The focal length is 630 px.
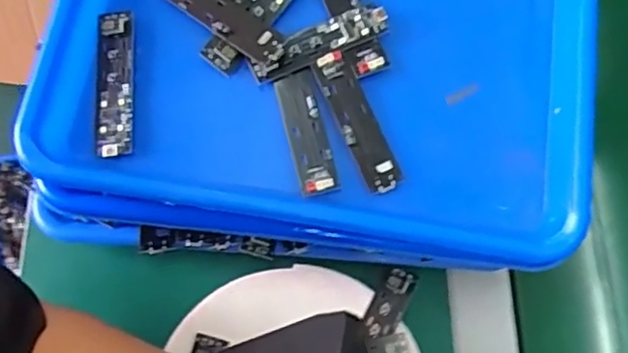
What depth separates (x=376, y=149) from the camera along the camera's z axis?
15.21 inches

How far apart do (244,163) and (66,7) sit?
0.479 ft

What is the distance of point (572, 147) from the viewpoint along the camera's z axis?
38.4 centimetres

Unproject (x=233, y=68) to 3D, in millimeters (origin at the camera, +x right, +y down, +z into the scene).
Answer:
(-49, -68, 393)

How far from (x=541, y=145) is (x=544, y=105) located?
0.026 metres

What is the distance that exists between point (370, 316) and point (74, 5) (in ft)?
0.892

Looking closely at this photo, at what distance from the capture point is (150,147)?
0.394 m

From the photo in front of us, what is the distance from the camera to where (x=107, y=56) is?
0.389m

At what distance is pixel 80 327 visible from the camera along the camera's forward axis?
0.363 metres

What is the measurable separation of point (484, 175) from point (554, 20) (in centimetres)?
11.6

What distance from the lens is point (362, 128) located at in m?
0.387

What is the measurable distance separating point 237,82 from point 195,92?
26mm

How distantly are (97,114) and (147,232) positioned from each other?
0.085 metres

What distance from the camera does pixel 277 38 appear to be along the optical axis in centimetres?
38.9

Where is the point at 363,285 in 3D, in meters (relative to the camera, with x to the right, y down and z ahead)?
(0.034, 0.072, 0.430)

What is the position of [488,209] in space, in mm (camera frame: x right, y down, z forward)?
(109, 20, 392)

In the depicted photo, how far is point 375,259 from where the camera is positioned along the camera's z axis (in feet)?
1.389

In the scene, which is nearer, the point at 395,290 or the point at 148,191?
the point at 148,191

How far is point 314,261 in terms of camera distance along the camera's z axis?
1.417 feet
